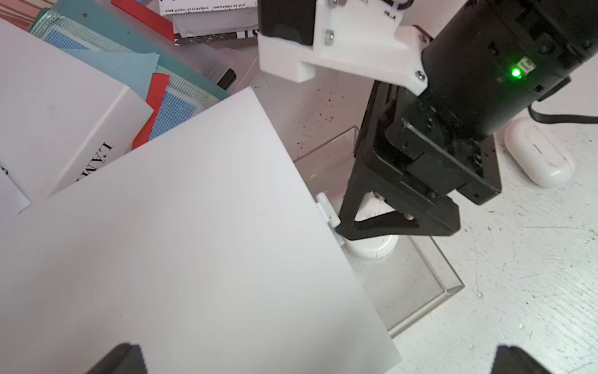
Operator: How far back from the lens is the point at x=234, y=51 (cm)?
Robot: 38 cm
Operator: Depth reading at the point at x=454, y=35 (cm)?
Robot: 16 cm
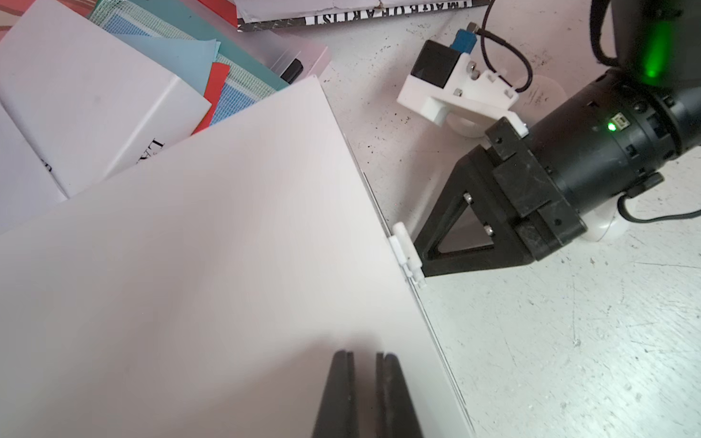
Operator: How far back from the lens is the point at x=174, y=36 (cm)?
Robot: 32 cm
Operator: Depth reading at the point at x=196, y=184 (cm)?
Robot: 14 cm
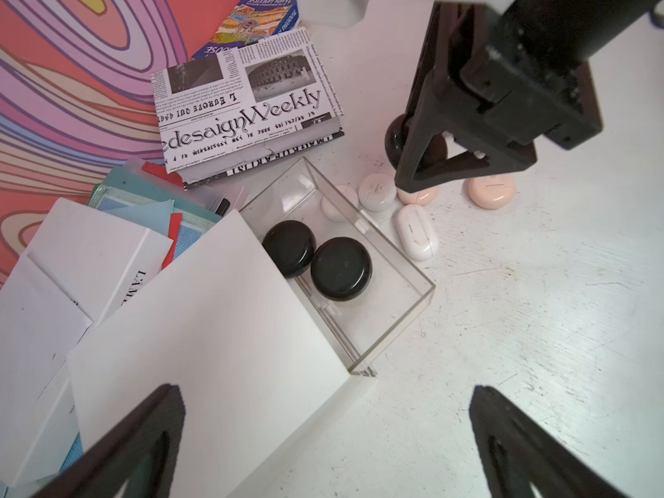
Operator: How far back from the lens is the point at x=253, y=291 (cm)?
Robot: 20 cm
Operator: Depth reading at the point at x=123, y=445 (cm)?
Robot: 7 cm
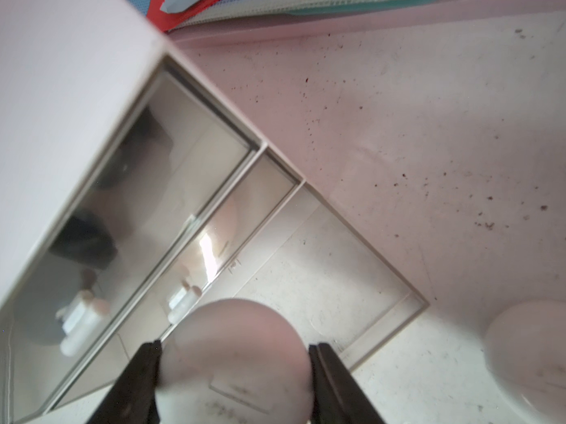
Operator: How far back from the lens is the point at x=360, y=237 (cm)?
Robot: 17 cm
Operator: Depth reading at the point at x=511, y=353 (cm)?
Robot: 13 cm
